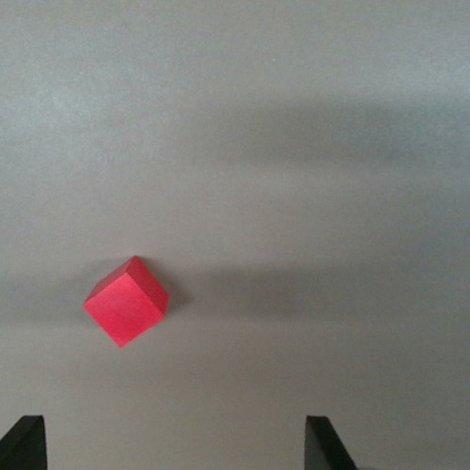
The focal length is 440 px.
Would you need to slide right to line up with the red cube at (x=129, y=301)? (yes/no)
No
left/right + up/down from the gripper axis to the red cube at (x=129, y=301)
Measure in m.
Left 0.030 m / up 0.043 m
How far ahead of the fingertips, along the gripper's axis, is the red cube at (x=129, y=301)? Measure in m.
~0.076 m
